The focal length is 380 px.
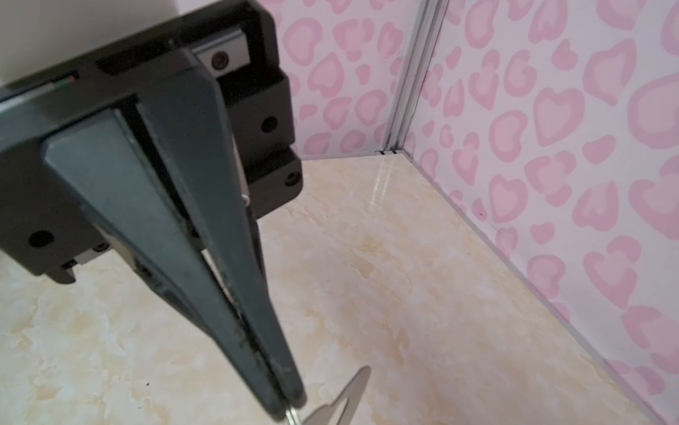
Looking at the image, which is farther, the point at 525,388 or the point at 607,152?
the point at 607,152

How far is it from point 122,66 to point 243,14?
0.04 meters

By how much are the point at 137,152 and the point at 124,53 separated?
3.7 cm

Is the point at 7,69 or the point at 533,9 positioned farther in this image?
the point at 533,9

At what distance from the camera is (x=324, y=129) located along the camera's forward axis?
792 millimetres

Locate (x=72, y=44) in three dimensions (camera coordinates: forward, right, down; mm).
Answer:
(107, -76, -44)

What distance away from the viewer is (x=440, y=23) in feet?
2.41

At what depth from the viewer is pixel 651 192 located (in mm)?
457

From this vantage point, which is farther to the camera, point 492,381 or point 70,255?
point 492,381

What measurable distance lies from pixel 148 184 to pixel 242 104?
5.1cm

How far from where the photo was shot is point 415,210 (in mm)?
654

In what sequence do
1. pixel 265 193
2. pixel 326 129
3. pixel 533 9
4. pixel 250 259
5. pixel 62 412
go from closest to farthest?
pixel 250 259
pixel 265 193
pixel 62 412
pixel 533 9
pixel 326 129

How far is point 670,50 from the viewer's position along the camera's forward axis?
44.1 centimetres

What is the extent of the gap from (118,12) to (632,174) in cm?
54.0

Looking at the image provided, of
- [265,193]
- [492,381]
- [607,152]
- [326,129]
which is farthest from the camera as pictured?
[326,129]

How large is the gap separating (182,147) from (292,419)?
6.8cm

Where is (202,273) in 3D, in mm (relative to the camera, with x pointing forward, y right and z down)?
(85, -32, 13)

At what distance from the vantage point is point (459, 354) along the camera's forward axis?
44.5 cm

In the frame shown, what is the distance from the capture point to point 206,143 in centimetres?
9.6

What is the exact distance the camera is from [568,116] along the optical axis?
0.54 meters

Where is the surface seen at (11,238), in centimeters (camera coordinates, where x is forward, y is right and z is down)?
(10.5, -9.7, 0.7)

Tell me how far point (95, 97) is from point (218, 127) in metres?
0.03

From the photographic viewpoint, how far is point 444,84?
0.73 metres
